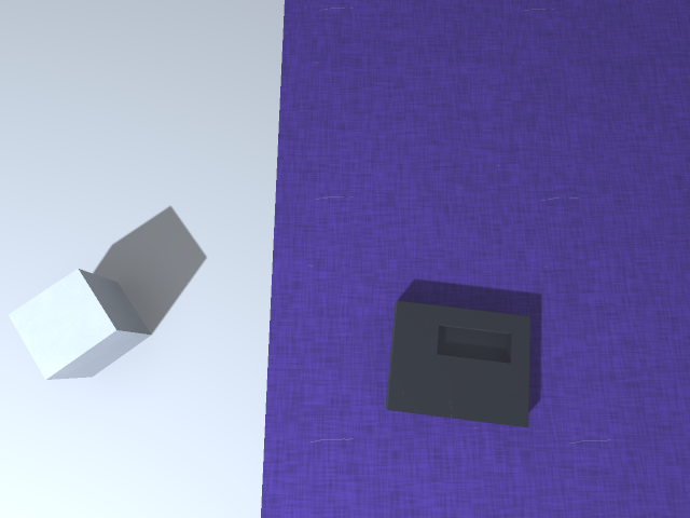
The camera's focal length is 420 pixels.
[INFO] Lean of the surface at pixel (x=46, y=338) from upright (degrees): 90
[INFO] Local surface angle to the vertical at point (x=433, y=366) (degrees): 90
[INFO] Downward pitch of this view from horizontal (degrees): 77
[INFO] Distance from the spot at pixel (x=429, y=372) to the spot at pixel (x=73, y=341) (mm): 213
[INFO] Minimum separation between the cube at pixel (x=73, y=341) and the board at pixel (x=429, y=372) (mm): 164
